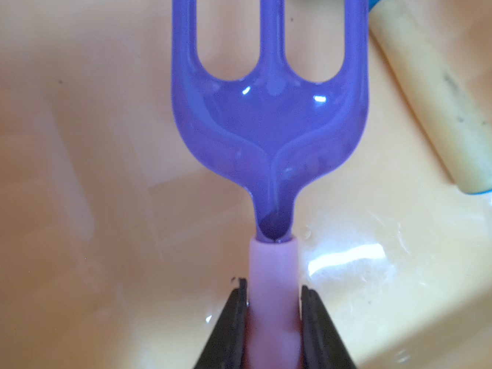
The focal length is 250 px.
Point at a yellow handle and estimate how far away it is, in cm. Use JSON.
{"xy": [478, 160], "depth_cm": 11.4}
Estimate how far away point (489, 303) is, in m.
0.133
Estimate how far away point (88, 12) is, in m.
0.128
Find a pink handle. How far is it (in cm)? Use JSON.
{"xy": [274, 357], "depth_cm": 7.7}
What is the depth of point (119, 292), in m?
0.125
